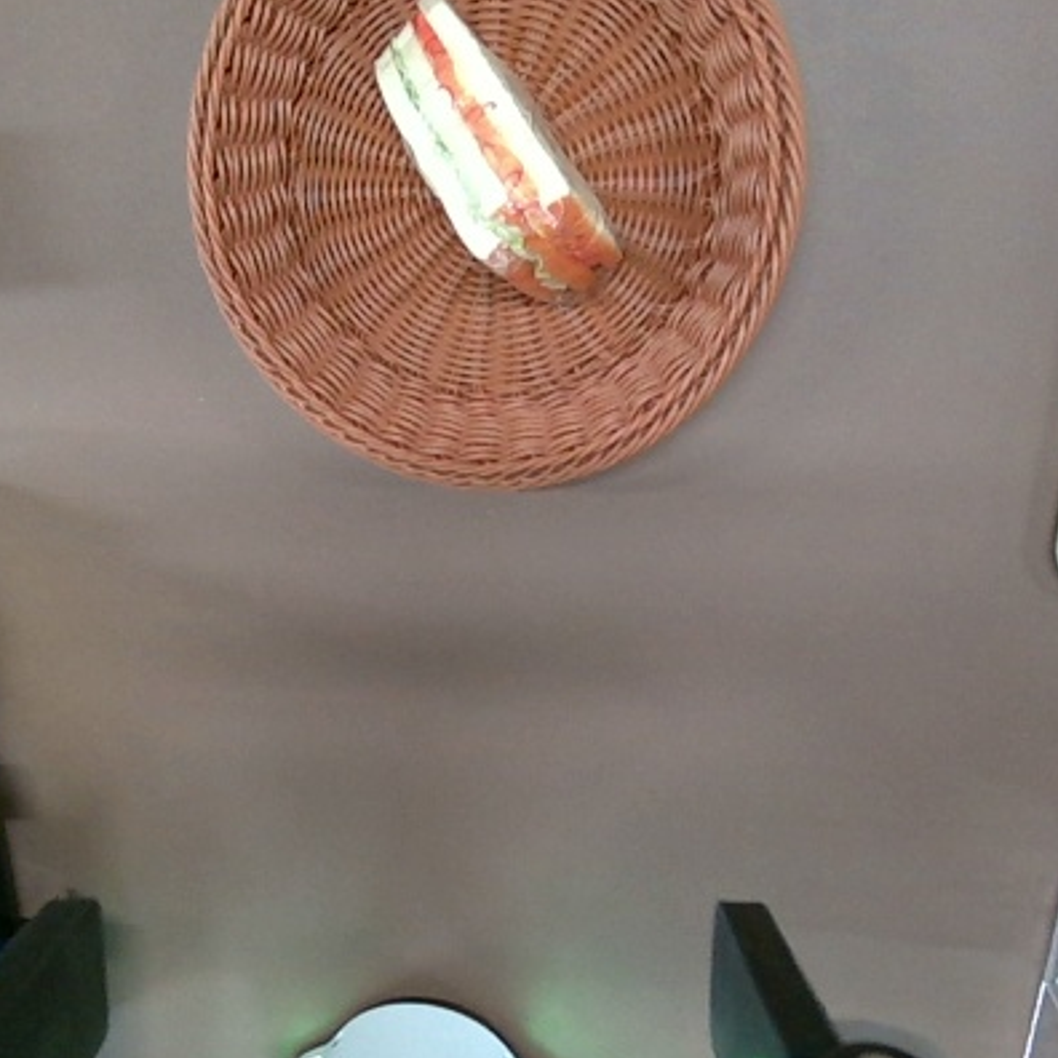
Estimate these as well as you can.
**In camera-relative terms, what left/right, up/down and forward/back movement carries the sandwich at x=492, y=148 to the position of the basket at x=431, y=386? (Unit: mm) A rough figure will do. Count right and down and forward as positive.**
-33, 75, 129

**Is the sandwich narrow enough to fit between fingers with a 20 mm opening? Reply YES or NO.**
NO

